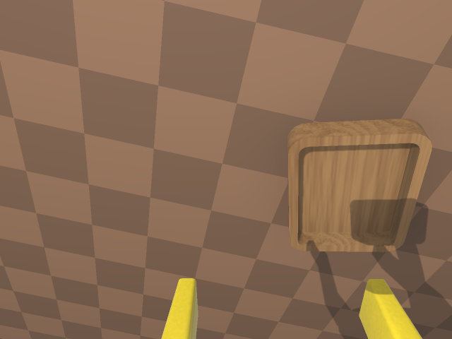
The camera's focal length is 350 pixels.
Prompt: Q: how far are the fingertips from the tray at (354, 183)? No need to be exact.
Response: It measures 20cm.

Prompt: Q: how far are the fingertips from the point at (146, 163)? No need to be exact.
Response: It measures 21cm.

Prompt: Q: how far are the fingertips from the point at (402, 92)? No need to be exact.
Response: It measures 18cm.

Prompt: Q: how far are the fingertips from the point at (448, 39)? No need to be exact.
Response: It measures 19cm.

